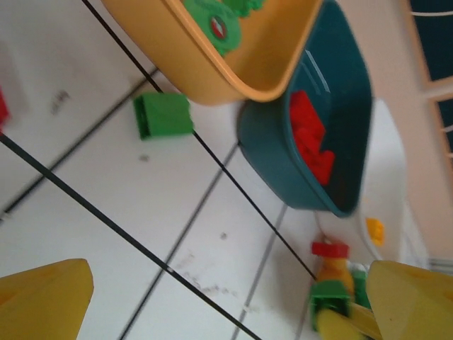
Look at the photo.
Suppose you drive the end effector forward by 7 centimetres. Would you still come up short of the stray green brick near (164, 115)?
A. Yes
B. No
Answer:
A.
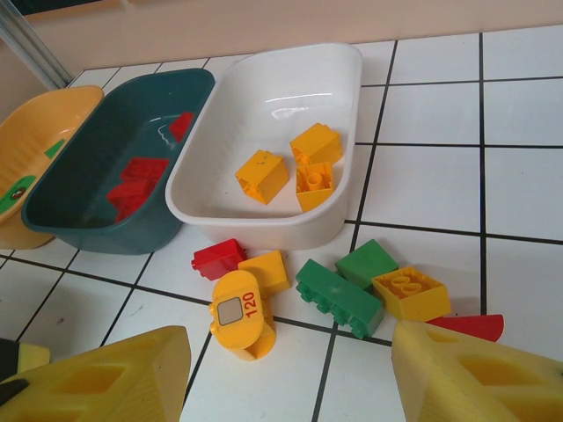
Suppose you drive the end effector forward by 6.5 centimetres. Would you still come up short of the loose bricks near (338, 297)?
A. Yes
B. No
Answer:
A.
